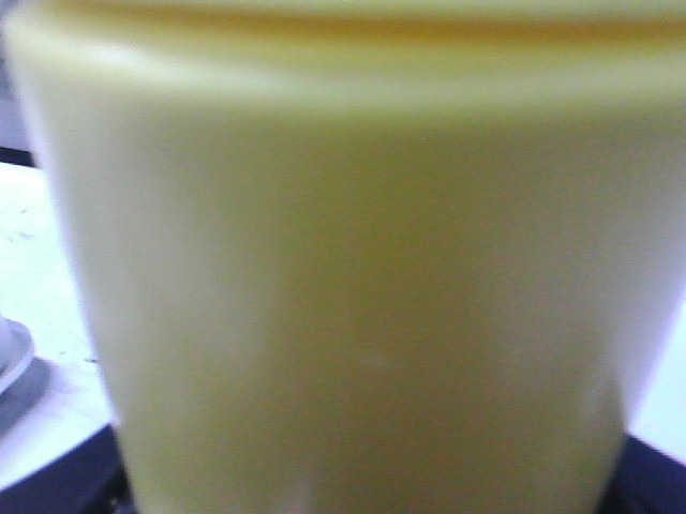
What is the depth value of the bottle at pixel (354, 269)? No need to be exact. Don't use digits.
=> Five centimetres
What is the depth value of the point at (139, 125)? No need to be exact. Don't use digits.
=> Six centimetres
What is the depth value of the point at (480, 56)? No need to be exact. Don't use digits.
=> Seven centimetres
